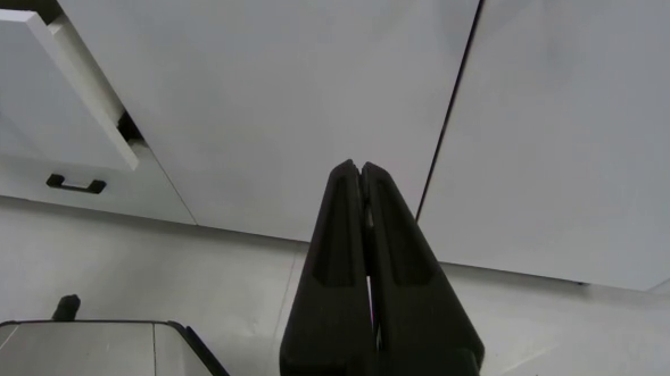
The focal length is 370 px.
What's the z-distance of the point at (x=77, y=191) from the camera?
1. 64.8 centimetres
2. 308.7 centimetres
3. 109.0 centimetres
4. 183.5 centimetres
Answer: 1
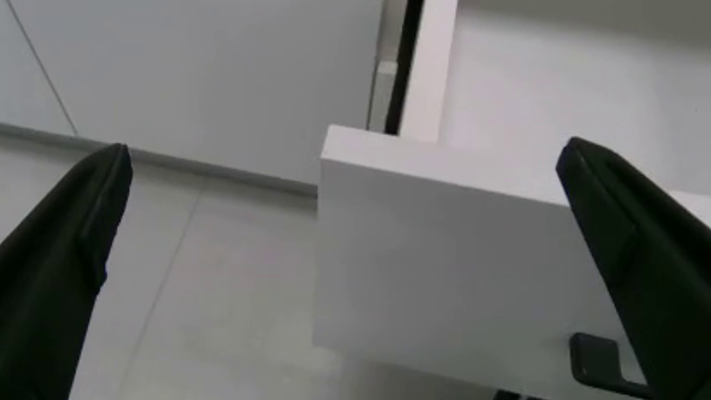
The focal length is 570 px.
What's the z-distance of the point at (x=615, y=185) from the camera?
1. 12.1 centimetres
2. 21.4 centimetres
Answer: 1
